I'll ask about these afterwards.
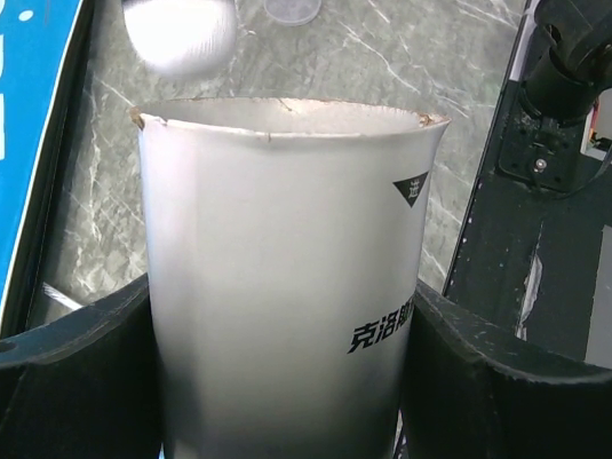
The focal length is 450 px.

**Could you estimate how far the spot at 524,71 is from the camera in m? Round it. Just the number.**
0.46

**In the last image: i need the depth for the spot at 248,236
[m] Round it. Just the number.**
0.07

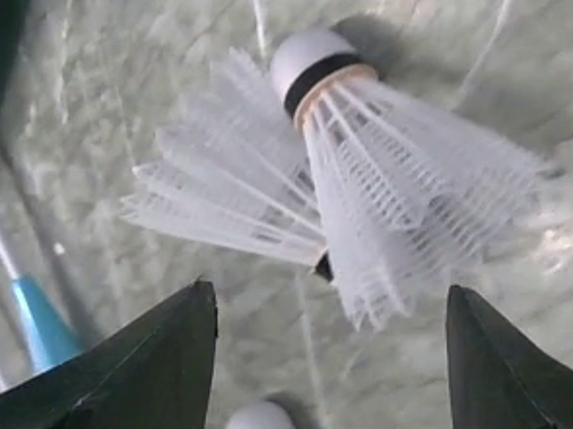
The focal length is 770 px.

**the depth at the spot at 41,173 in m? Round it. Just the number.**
0.35

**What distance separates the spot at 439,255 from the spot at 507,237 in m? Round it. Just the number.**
0.03

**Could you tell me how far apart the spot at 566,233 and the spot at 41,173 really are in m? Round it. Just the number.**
0.23

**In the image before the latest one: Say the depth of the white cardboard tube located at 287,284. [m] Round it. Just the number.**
0.08

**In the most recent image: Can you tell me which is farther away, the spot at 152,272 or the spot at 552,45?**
spot at 152,272

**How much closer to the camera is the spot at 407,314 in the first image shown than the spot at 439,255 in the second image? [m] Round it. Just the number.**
0.10

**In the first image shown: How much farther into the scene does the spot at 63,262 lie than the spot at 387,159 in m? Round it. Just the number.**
0.33

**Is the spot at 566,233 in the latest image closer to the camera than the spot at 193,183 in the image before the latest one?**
no

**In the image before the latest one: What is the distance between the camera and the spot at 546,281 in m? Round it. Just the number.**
0.38

